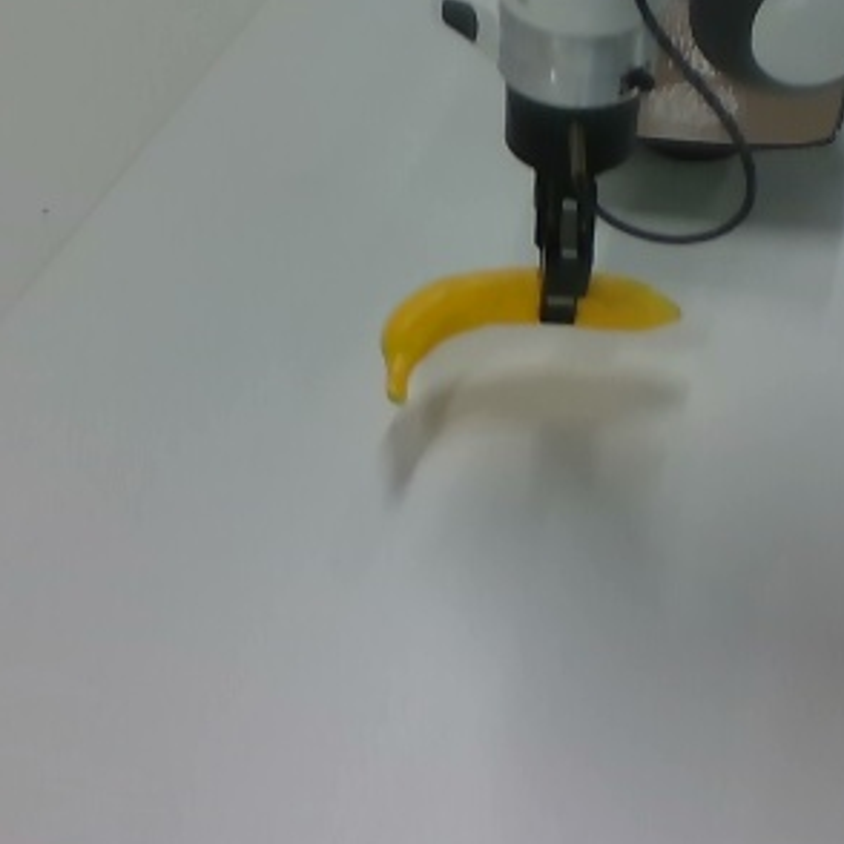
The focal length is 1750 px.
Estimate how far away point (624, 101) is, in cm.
94.8
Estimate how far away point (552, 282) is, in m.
0.998
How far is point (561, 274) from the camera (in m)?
0.988
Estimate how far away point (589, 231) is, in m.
1.011
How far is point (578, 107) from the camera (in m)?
0.962
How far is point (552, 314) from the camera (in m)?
1.050
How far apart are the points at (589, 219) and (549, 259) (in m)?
0.051
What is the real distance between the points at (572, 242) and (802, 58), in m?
0.207
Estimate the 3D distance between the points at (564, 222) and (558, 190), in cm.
1.8
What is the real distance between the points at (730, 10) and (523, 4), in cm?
13.1
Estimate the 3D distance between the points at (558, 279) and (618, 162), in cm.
7.6
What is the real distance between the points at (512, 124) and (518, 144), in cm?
1.2
